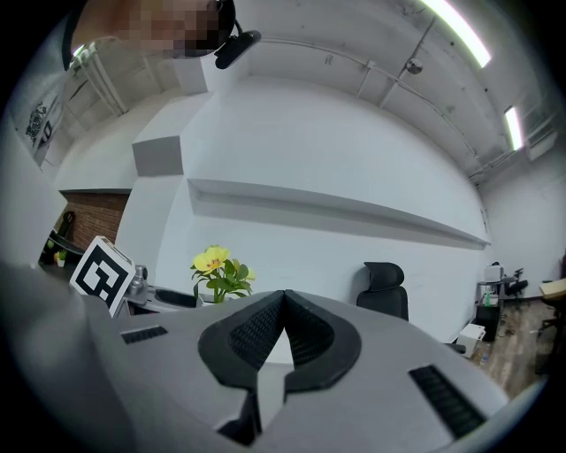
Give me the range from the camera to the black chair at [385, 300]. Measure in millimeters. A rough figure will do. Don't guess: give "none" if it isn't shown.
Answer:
585 mm.
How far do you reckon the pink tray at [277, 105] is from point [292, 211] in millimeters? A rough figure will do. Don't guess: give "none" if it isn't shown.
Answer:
none
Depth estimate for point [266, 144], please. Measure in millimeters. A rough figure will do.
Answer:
714 mm.
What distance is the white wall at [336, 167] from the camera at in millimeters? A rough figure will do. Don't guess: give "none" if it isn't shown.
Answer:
722 mm.
